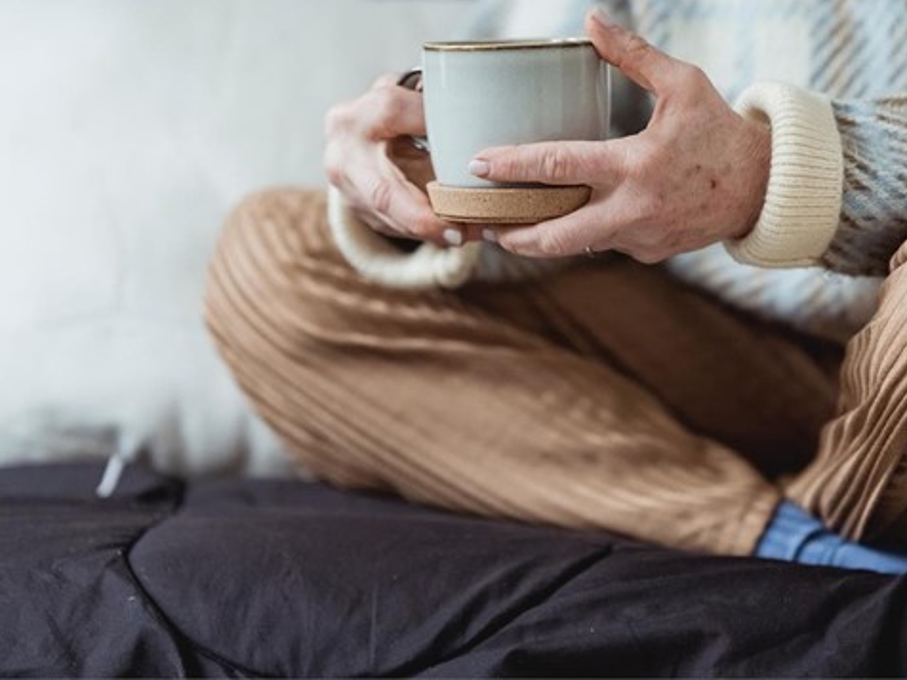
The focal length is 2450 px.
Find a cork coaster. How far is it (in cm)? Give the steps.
Location: (505, 202)
Endpoints: (433, 204), (587, 200)
Span in pixels = √((587 − 433)² + (204 − 200)²) = 154 px
Physical span ≈ 7.6 cm
Depth = focal length × physical span ÷ span in pixels = 2450 × 7.6 ÷ 154 = 120.9 cm
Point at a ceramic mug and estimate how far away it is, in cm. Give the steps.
Location: (507, 107)
Endpoints: (427, 149), (601, 60)
Span in pixels = √((601 − 427)² + (149 − 60)²) = 195 px
Physical span ≈ 9.5 cm
Depth = focal length × physical span ÷ span in pixels = 2450 × 9.5 ÷ 195 = 119.4 cm
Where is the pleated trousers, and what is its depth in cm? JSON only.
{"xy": [740, 397], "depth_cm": 152.0}
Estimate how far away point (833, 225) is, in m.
1.263
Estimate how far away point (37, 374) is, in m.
1.541
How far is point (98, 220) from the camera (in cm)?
158.9
